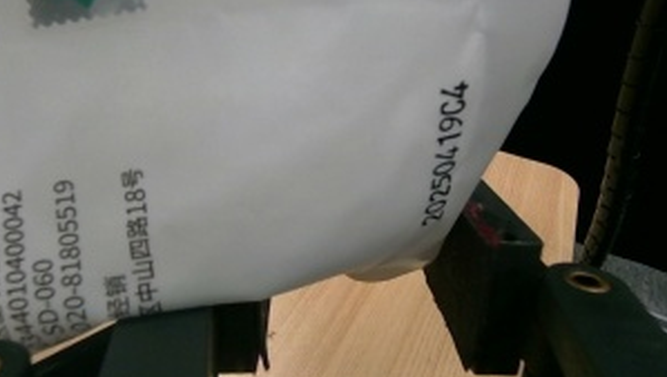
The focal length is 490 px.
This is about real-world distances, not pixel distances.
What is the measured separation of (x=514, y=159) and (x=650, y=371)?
0.335 meters

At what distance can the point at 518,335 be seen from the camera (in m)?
0.077

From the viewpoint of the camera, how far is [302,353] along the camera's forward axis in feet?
0.705

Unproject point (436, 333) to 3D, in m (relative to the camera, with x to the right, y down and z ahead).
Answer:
(0.048, 0.068, 0.233)

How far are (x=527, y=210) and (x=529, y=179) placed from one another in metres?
0.041

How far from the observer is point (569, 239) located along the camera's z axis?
30.3 centimetres

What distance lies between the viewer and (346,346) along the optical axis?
22.1 centimetres

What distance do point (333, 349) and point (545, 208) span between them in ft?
0.604

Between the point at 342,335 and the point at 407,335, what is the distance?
0.030 meters

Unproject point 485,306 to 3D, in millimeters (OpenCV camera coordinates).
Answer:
(23, 18, 74)

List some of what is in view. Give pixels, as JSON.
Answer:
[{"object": "bulging pouch", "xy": [197, 108]}]

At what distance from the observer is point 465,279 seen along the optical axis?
8.0cm

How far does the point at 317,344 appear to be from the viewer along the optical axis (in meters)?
0.220

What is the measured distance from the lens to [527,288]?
0.074m

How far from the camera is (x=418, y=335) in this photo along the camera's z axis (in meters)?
0.230
